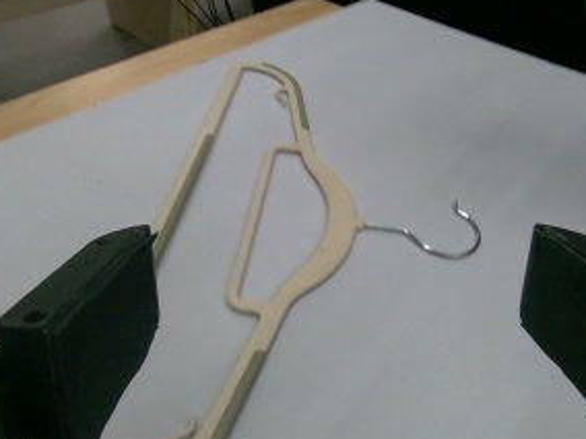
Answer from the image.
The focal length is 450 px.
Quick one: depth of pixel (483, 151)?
36.1 cm

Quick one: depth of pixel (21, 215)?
29.5 cm

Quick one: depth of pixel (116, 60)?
170.8 cm

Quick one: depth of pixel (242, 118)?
38.4 cm

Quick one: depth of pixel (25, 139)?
35.4 cm

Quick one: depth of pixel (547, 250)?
8.7 cm

